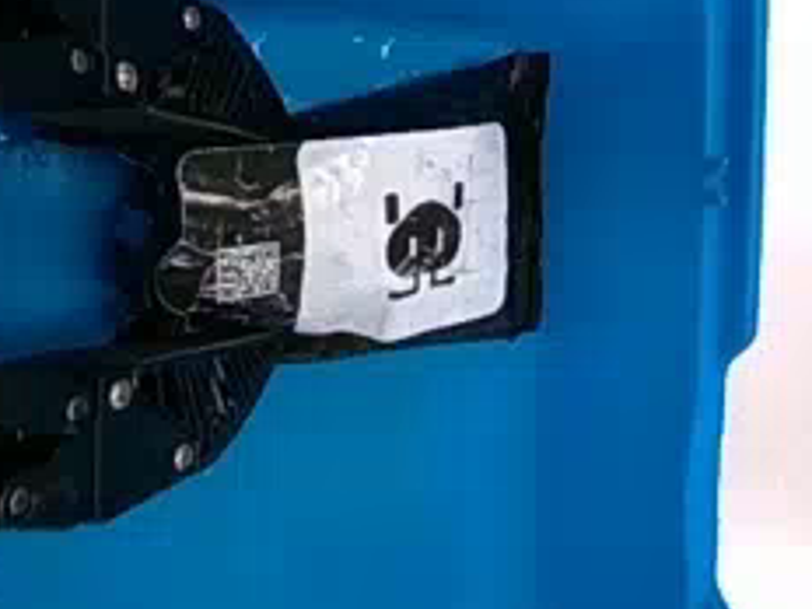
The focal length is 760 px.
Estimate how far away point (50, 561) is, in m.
0.181
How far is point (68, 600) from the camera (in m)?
0.185
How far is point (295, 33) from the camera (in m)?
0.204
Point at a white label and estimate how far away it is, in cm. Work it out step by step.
Position in the image: (404, 194)
Opposite edges: (400, 134), (400, 337)
Apparent size = 337 − 134 = 203 px
Real size ≈ 5.3 cm
Distance = focal length × real size ÷ apparent size = 760 × 5.3 ÷ 203 = 19.8 cm
